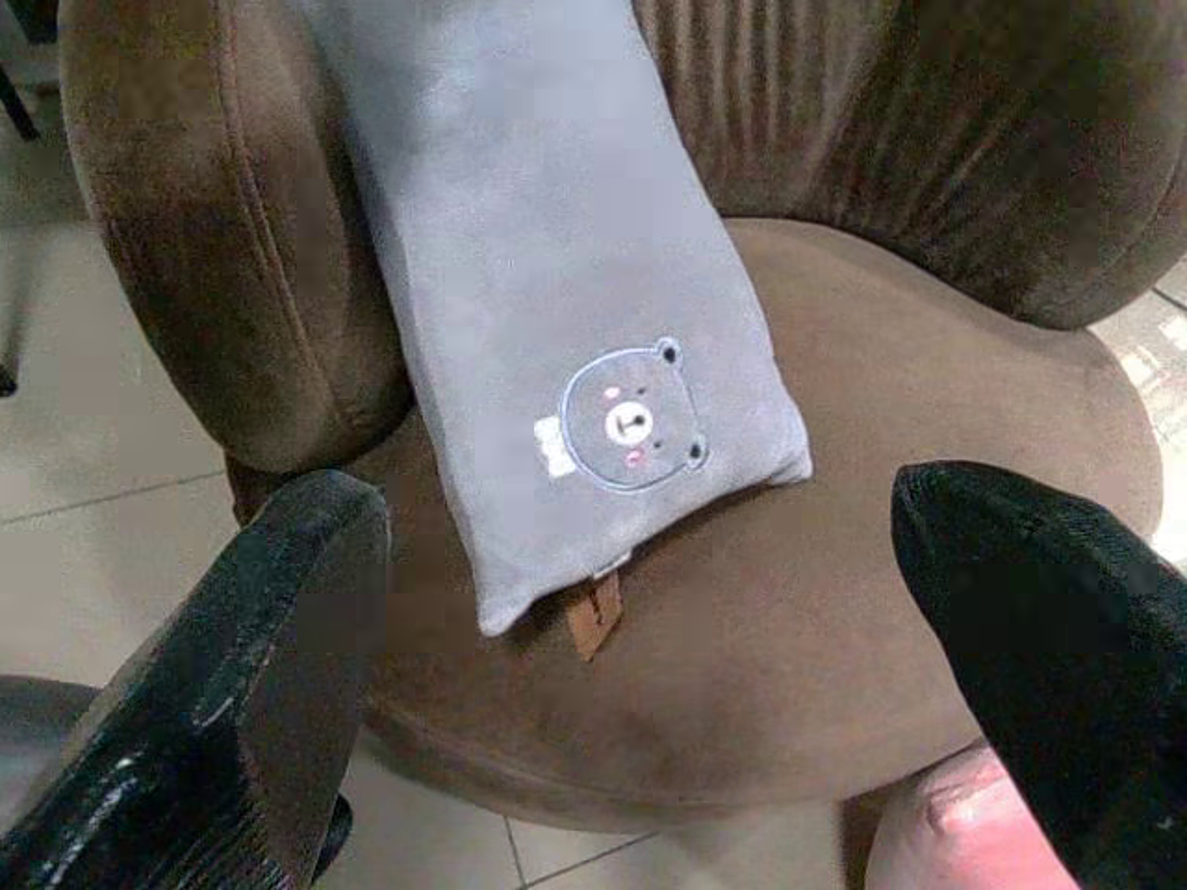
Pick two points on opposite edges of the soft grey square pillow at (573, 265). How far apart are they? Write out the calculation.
Real span ≈ 19.9 cm
Opposite edges: (398, 317), (720, 222)
Span in pixels = sqrt((720 - 398)^2 + (317 - 222)^2) = 336 px
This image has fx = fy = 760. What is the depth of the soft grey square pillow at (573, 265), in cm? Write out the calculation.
Distance from the camera = focal length * real span / span in pixels = 760 * 19.9 / 336 = 45.0 cm
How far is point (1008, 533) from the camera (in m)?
0.08
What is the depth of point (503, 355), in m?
0.41
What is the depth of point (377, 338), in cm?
47.8
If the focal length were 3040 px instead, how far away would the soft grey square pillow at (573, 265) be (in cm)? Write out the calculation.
Distance from the camera = focal length * real span / span in pixels = 3040 * 19.9 / 336 = 180.0 cm
